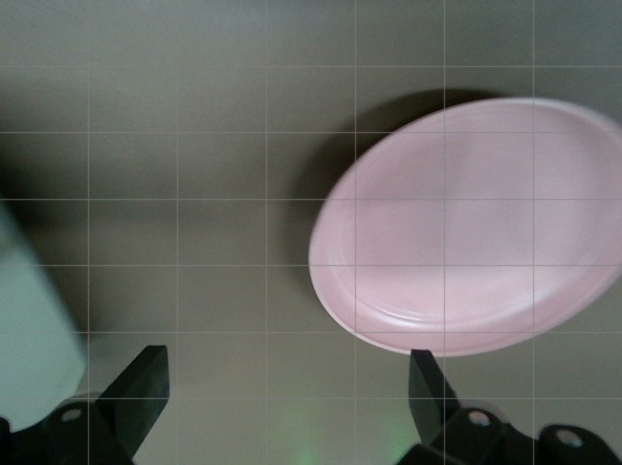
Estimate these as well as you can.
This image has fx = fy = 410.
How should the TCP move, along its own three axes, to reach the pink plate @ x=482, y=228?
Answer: 12.0 cm right, 4.5 cm up and 11.0 cm forward
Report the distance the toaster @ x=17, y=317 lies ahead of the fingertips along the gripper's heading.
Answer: 6.8 cm
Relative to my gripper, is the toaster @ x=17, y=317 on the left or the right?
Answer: Left
